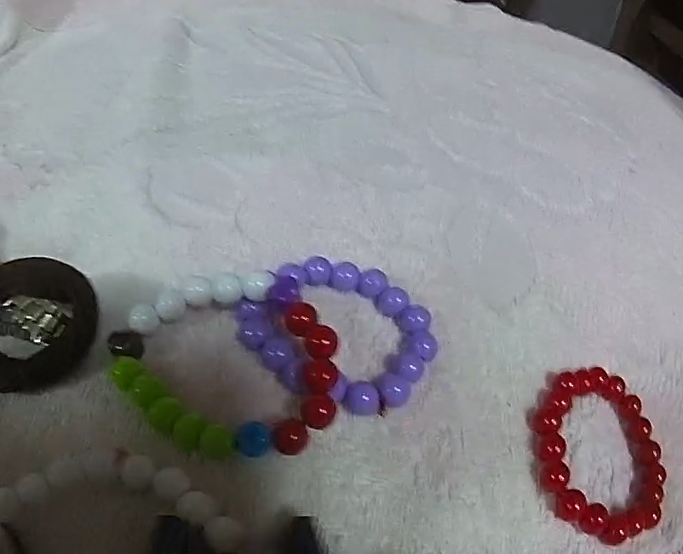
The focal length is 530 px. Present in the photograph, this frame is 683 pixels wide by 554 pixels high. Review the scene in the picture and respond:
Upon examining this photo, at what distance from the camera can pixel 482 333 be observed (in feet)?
0.561

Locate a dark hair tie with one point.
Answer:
(23,336)

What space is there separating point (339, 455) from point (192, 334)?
57mm

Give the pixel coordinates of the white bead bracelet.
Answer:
[94,485]

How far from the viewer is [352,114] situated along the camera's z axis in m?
0.258

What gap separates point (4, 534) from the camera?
0.102m

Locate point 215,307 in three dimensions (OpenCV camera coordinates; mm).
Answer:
(-39, 9, 160)

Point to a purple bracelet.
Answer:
(358, 332)

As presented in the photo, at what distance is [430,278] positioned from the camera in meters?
0.182

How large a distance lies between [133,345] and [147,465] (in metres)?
0.037

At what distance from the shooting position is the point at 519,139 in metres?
0.271

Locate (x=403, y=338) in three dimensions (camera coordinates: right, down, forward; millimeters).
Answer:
(19, 18, 159)

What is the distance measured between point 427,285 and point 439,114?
0.133m

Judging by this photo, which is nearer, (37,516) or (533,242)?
(37,516)

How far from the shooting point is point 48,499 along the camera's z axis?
11.1 centimetres

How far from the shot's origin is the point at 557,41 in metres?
0.466

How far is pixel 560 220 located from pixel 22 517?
23.6 centimetres

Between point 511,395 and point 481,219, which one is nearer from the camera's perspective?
point 511,395

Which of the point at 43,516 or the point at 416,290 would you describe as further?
the point at 416,290

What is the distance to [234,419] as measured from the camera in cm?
13.5
